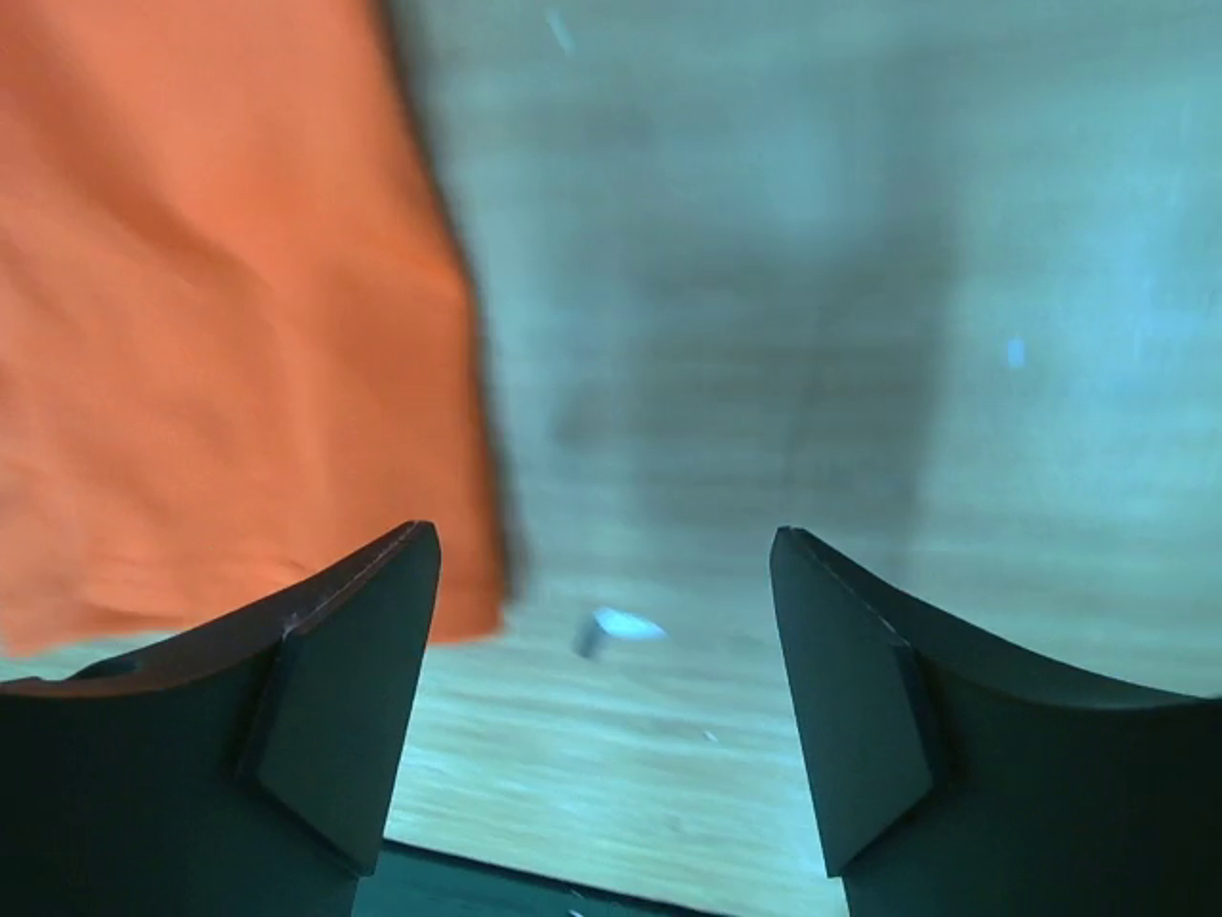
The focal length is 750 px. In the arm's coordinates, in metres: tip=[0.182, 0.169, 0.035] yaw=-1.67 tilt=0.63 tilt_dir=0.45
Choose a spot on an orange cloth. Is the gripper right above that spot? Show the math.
Orange cloth: at (239, 390)
Where the gripper would land: (638, 504)
Error right in the image ≈ -0.097 m
Error up in the image ≈ 0.021 m
Image right, in the arm's axes = (cos(yaw), sin(yaw)) = (cos(-1.67), sin(-1.67)) = (-0.099, -0.995)
Image up, in the arm's axes = (-sin(yaw), cos(yaw)) = (0.995, -0.099)
Move = error right * image right + error up * image up = -0.097 * (-0.099, -0.995) + 0.021 * (0.995, -0.099) = (0.030, 0.094) m
Target = tip + move = (0.182, 0.169) + (0.030, 0.094) = (0.212, 0.263) m
Distance to move = sqrt(0.030^2 + 0.094^2) = 0.099 m
Lined up (within 0.02 m)? 0.099 >= 0.02, so no
